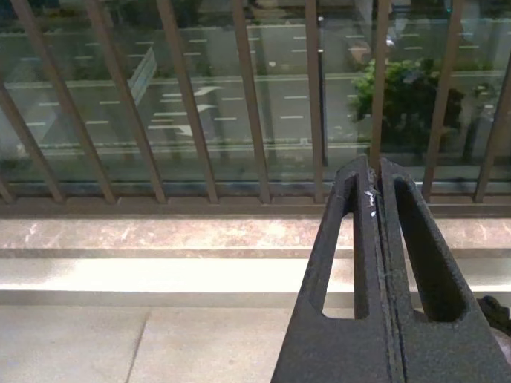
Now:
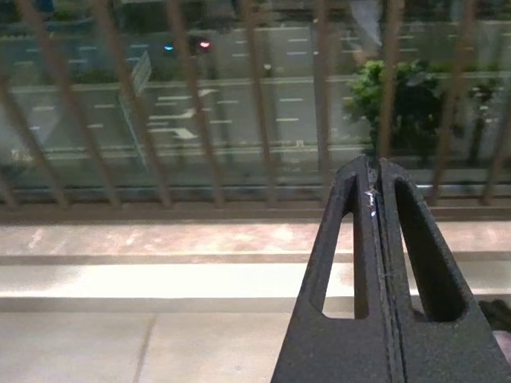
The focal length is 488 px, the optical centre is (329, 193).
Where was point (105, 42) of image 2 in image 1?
[101, 39]
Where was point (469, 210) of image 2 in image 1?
[461, 207]
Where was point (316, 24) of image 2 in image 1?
[307, 20]
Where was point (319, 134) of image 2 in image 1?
[314, 131]
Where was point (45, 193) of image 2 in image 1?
[41, 187]
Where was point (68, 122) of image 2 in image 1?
[63, 117]
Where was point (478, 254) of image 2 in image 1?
[470, 251]
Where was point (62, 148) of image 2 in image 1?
[58, 144]
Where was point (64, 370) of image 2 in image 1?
[59, 362]
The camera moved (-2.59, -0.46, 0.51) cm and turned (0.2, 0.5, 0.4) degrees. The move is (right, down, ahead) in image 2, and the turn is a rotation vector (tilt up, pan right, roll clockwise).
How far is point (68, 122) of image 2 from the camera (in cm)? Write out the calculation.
Same point in image 1: (63, 117)
Lens distortion: small
Corrected for the turn = (63, 117) rotated by (-0.2, -0.5, -0.4) degrees = (57, 120)
Parallax in x = 57 - 68 = -11 px
Pixels from centre = 57 - 329 = -272 px
Depth = (focal length * move right - pixels from centre * move ahead) / parallax = (488 * (-2.59) - (-272) * 0.51) / (-11) = (-1263.92 - (-138.72)) / (-11) = -1125.2 / (-11) = 102.3 cm
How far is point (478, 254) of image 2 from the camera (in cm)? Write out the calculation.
Same point in image 1: (470, 251)
Lens distortion: small
Corrected for the turn = (470, 251) rotated by (-0.2, -0.5, -0.4) degrees = (466, 252)
Parallax in x = 466 - 478 = -12 px
Pixels from centre = 466 - 329 = 137 px
Depth = (focal length * move right - pixels from centre * move ahead) / parallax = (488 * (-2.59) - 137 * 0.51) / (-12) = (-1263.92 - 69.87) / (-12) = -1333.79 / (-12) = 111.1 cm
